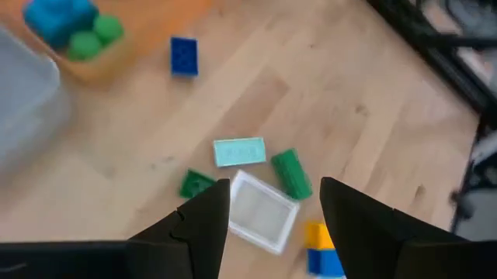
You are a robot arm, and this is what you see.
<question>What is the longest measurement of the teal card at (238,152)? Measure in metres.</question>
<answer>Around 0.066 metres, longest side.</answer>
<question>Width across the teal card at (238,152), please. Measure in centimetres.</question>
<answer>3.4 centimetres or so.</answer>
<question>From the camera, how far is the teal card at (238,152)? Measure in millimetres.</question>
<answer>Looks like 312 millimetres.</answer>
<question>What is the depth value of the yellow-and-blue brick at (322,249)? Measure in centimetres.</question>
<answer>Roughly 30.0 centimetres from the viewpoint.</answer>
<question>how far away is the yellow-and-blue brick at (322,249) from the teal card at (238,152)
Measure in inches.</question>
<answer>That's roughly 6.1 inches.</answer>
